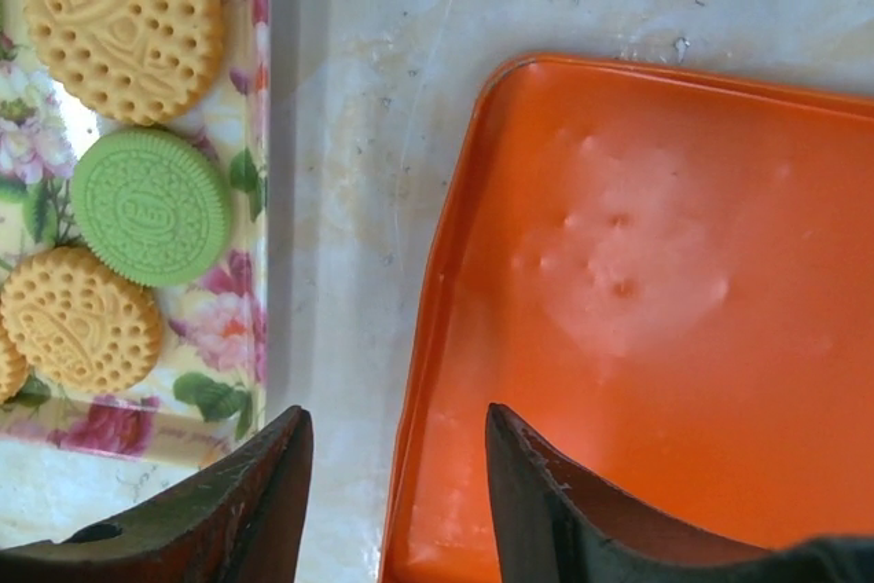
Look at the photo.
The camera's distance to the green cookie at x=150, y=189 comes out to 0.162 metres.
A grasp on the green cookie at x=150, y=189 requires a jaw opening of about 0.043 metres.
